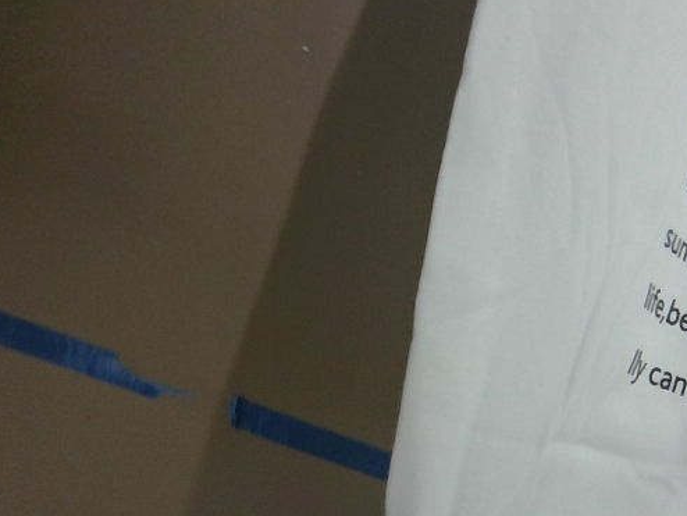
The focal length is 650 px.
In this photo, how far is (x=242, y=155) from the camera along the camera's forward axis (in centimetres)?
21.0

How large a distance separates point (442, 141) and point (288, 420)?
0.107 meters

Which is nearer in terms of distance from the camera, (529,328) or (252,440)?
(529,328)

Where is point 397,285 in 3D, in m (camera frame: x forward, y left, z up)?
(0.219, -0.018, -0.009)

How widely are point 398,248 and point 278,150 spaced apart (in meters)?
0.051

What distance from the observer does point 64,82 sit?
0.201 m

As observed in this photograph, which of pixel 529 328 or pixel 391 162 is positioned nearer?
pixel 529 328

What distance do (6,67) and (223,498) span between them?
0.493ft

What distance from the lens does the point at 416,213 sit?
0.219 meters

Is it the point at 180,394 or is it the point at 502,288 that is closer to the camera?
the point at 502,288

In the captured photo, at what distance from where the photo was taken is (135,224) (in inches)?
8.10

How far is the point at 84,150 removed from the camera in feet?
0.666

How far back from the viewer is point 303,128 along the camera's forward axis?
0.212 m

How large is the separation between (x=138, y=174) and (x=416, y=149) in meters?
0.090

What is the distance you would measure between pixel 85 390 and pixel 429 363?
0.362ft

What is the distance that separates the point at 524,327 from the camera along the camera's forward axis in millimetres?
192

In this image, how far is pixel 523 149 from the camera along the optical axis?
0.623ft

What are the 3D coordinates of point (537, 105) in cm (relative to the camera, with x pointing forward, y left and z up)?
(19.3, -5.8, 4.6)

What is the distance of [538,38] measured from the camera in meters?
0.194

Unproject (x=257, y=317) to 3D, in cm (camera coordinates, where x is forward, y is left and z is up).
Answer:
(21.2, 2.8, -2.0)

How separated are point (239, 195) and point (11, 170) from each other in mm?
68
